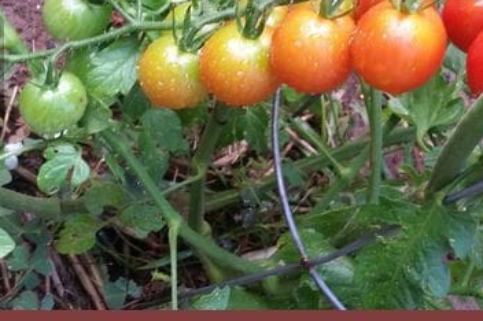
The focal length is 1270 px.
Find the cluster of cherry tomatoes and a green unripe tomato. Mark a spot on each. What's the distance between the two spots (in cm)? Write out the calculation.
Cluster of cherry tomatoes: pixel (295, 51), depth ≈ 36.1 cm
Green unripe tomato: pixel (52, 104), depth ≈ 38.2 cm
Difference across the image ≈ 7.5 cm
Depth difference = 38.2 - 36.1 = 2.1 cm
Distance = √(difference across the image² + depth difference²) = √(7.5² + 2.1²) = 7.8 cm
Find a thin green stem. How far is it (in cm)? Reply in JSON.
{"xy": [172, 211], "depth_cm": 43.4}
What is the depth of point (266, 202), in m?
0.551
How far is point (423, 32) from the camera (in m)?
0.354
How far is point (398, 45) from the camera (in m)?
0.350
